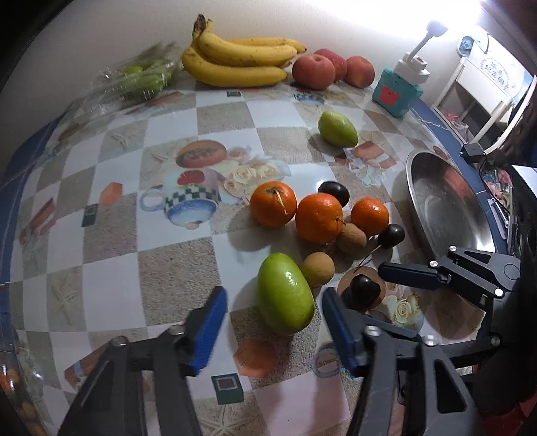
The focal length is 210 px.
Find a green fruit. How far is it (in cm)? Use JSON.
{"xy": [286, 303], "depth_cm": 11.7}
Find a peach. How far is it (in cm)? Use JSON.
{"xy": [314, 71], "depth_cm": 25.0}
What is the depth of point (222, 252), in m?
0.159
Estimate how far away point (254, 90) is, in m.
0.257
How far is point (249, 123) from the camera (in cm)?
22.0
